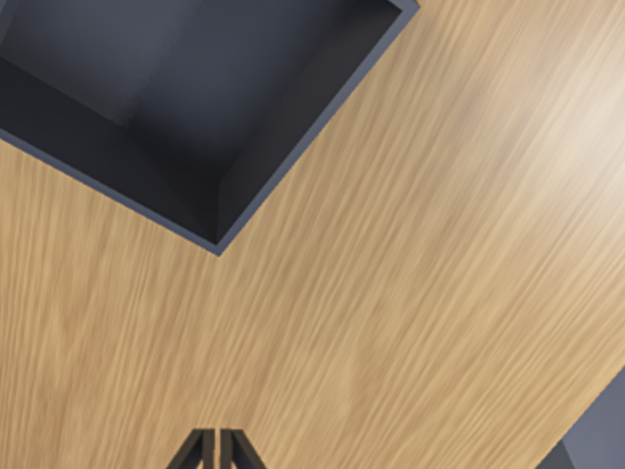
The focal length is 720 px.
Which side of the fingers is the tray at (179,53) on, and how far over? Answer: 1.5 centimetres to the left.
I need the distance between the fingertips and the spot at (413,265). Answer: About 21.4 centimetres.
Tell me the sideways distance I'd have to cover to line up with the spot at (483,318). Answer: 11.5 centimetres to the right.
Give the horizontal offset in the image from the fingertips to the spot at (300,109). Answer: 2.5 centimetres to the right.
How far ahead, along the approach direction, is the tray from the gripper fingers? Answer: About 17.2 centimetres.
